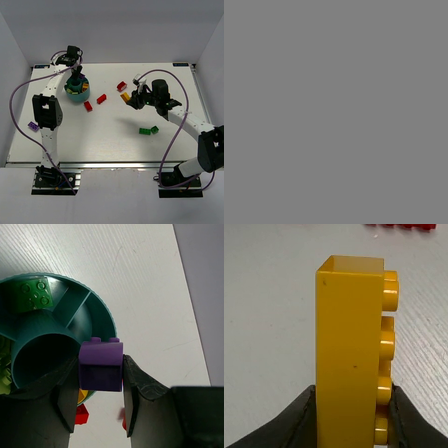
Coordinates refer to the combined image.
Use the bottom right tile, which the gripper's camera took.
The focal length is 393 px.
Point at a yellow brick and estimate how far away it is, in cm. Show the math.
Position in the image: (348, 355)
Edges: (316, 359), (393, 359)
Apparent span = 393 − 316 = 77 px
Real span ≈ 2.4 cm
Depth = focal length × real span / apparent span = 393 × 2.4 / 77 = 12.2 cm
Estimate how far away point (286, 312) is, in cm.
33.7
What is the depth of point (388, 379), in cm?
12.8
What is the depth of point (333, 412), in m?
0.126
